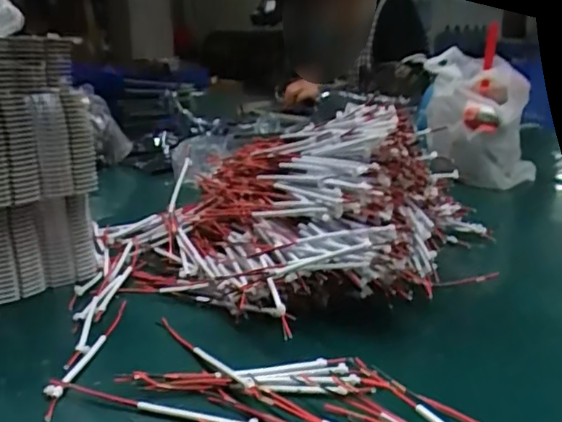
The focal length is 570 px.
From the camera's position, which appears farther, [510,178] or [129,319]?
[510,178]

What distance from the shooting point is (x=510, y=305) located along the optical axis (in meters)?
0.828

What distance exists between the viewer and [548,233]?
31.35 inches

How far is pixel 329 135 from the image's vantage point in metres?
0.488

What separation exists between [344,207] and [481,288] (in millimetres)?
485

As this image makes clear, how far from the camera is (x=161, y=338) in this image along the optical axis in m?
0.421

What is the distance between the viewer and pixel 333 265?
420mm

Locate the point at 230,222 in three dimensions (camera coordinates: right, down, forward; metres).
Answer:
(-0.047, 0.010, 0.527)

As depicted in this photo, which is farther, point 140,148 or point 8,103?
point 140,148

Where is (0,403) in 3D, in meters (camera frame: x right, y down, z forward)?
(-0.175, 0.120, 0.354)

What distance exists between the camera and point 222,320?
45.0 cm

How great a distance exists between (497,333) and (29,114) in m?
0.696

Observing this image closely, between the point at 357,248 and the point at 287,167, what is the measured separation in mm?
119

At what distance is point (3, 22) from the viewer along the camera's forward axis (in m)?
0.431

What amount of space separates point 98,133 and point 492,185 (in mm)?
606

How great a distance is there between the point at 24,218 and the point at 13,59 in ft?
0.412

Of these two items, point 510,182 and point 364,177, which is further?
point 510,182

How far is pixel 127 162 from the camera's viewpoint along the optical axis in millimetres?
973

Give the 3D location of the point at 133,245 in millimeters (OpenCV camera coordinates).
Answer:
(-147, 34, 567)

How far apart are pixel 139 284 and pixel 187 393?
0.171m

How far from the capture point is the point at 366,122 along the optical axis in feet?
1.647

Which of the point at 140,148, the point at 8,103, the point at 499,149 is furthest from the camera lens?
the point at 140,148

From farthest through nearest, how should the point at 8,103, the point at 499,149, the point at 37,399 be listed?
the point at 499,149 → the point at 8,103 → the point at 37,399
